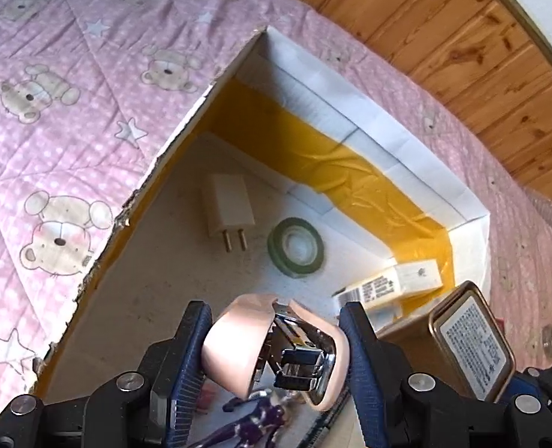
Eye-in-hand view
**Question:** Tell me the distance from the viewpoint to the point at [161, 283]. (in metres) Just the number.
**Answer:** 0.233

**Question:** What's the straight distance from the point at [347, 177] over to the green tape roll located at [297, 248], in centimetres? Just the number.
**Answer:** 6.8

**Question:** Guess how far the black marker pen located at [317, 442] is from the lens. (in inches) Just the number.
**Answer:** 9.0

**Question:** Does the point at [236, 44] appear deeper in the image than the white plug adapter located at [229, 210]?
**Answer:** Yes

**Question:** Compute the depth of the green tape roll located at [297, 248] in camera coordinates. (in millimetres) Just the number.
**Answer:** 293

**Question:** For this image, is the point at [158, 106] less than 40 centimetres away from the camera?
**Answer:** Yes

